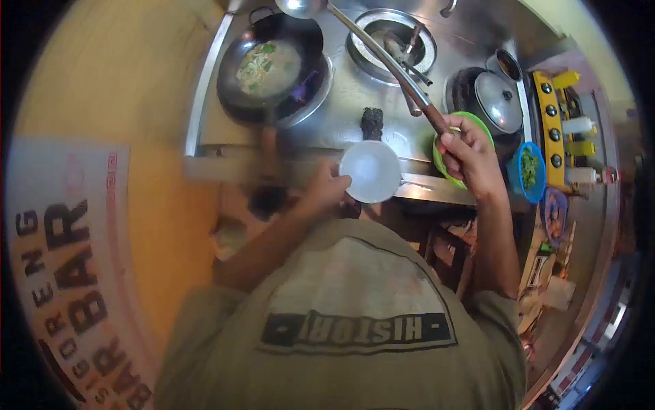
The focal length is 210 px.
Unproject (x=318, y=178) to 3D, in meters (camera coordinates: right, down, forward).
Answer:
(-0.017, -0.046, 0.381)

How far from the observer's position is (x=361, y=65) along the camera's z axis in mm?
614

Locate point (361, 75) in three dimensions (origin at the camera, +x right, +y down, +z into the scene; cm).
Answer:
(11.6, -43.7, 62.1)

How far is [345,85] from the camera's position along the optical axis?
0.627 metres

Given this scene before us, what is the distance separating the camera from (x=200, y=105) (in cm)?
60.6

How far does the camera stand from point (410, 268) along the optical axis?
0.274m

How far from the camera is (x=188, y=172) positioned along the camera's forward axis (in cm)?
85.0

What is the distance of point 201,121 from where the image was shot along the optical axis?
623 mm

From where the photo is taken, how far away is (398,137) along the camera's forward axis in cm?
62.5

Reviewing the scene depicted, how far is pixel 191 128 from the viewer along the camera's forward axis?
0.607 m

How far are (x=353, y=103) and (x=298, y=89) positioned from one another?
186 mm

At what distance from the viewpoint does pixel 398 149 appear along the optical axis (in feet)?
2.129

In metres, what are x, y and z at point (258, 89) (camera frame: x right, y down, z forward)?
(-0.217, -0.358, 0.569)

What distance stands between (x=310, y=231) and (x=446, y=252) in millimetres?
701
